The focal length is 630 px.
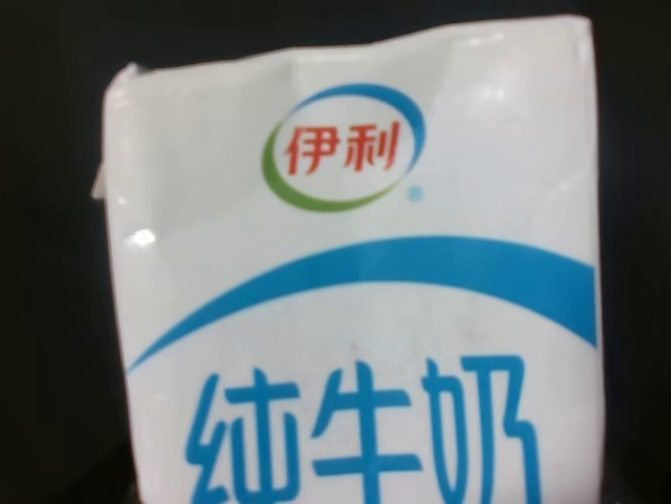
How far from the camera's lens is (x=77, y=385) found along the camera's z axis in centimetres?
20.0

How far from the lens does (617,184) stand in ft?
0.658

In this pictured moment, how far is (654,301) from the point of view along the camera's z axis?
0.202m

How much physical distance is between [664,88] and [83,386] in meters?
0.204

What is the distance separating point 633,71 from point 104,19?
6.37 inches

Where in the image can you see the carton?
(356, 295)

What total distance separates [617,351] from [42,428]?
18.3 cm

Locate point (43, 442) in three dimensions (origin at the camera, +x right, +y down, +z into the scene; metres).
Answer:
(-0.091, 0.059, 0.201)

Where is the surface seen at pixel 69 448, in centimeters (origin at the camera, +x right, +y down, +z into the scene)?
(-8.3, 6.1, 20.1)

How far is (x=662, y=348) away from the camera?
0.663 ft

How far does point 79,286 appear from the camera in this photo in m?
0.197

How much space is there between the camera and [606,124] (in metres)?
0.199

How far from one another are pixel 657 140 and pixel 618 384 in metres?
0.078

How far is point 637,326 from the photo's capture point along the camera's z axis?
0.663 feet

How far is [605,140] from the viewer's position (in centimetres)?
20.0
